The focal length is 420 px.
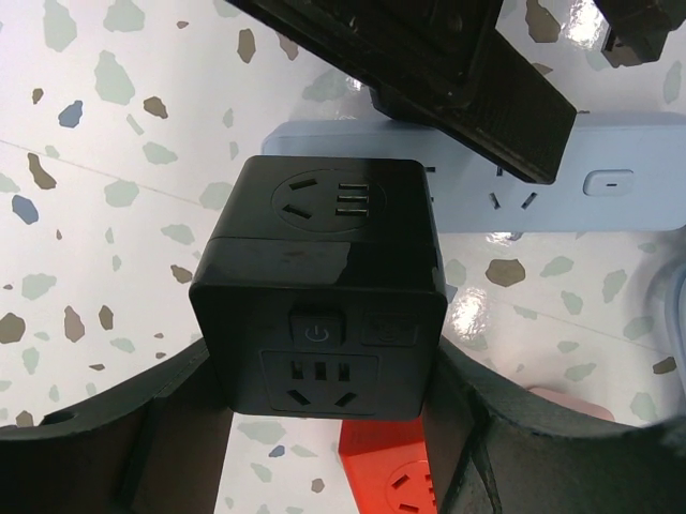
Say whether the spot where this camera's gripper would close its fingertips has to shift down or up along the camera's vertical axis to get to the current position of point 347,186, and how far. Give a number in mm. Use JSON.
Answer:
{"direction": "up", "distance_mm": 45}

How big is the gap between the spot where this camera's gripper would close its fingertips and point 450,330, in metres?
0.09

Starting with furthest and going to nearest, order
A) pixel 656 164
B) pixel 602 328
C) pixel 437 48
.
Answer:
pixel 602 328, pixel 656 164, pixel 437 48

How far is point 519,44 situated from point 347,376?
0.16m

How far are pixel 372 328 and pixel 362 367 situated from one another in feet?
0.06

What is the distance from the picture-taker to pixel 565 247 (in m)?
0.20

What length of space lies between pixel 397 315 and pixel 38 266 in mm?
219

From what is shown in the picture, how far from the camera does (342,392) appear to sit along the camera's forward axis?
11.7 cm

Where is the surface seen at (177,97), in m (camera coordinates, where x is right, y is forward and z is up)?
(-0.081, 0.195, 0.076)

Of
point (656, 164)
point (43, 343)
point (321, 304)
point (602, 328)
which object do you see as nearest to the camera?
point (321, 304)

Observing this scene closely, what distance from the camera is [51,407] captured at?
243 millimetres

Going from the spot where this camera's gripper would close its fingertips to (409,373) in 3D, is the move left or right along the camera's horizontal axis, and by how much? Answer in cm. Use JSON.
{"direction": "right", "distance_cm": 2.4}

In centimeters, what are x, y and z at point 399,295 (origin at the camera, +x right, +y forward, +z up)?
(1.1, 9.0, -0.7)

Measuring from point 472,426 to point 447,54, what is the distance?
0.222 ft

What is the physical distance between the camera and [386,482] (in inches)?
6.69

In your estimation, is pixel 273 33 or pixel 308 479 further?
pixel 308 479

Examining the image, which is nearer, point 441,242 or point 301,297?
point 301,297

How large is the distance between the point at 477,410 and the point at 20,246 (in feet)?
0.81

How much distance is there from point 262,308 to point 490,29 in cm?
7.3

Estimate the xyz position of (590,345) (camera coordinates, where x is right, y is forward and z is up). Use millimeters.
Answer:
(122, 211, -43)

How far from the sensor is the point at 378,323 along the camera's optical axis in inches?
3.79

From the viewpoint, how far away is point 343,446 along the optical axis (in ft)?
0.57

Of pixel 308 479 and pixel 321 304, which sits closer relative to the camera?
pixel 321 304

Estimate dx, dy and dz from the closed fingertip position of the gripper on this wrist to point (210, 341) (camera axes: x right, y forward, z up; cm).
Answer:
(-2.6, -4.5, 0.4)

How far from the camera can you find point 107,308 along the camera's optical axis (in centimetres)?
22.5

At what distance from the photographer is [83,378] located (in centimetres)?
23.7

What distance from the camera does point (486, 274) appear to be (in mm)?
206
